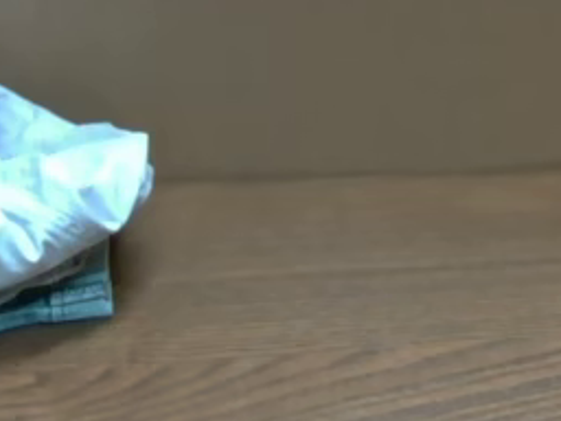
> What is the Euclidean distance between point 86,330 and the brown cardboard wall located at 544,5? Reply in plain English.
The 3D distance between point 86,330 and the brown cardboard wall located at 544,5 comes to 17.0 in.
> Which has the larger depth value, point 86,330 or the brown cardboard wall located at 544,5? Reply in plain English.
Ranking point 86,330 and the brown cardboard wall located at 544,5 by depth, the farther comes out as the brown cardboard wall located at 544,5.
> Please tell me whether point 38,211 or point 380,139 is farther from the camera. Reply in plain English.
Of point 38,211 and point 380,139, the camera is farther from point 380,139.
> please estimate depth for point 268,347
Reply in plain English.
The camera sees point 268,347 at a depth of 16.2 in.
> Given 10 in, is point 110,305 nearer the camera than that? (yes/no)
no
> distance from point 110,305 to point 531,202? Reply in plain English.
Point 110,305 and point 531,202 sit about 13.8 in from each other.
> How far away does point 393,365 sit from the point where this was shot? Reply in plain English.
Point 393,365 appears at a camera distance of 15.4 in.
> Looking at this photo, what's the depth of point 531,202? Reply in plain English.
Point 531,202 appears at a camera distance of 23.0 in.
